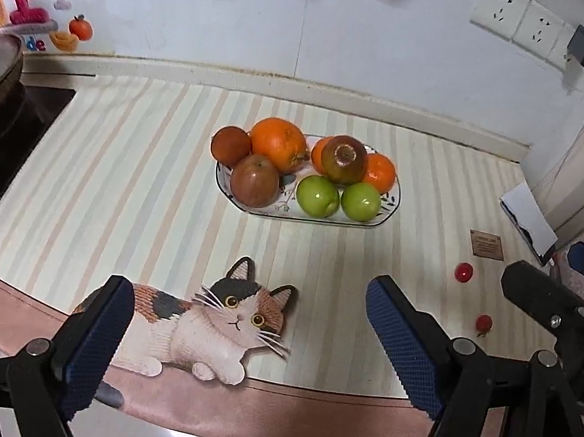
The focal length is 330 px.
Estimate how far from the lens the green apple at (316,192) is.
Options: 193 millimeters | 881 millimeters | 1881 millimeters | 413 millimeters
413 millimeters
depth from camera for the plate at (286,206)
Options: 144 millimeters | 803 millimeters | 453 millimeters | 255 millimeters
453 millimeters
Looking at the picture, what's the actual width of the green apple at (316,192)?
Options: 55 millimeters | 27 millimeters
55 millimeters
